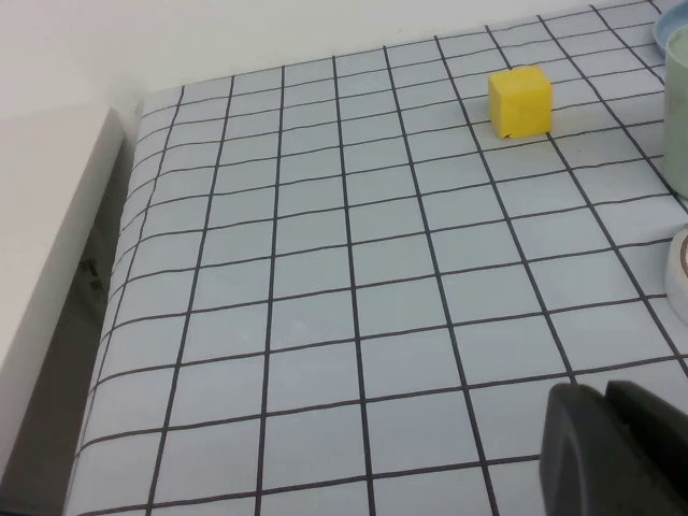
Quick one: depth of the spot at pixel (220, 97)? No need to be exact. Reply in plain English. Answer: Looks like 25 in.
The spot at pixel (572, 499) is how far from the spot at pixel (350, 258)? No need to be exact. Reply in plain English. Answer: Looks like 12 in.
How far is the spot at pixel (525, 210) to the spot at pixel (390, 452)? No need to be exact. Reply in plain English. Answer: Roughly 7 in.
Where along the depth axis is the spot at pixel (139, 235), counting from the camera? No need to be exact. Reply in plain English. Answer: Roughly 18 in from the viewpoint.
Let me know the depth of the spot at pixel (572, 499). No need to be exact. Reply in plain English. Answer: Maybe 4 in.
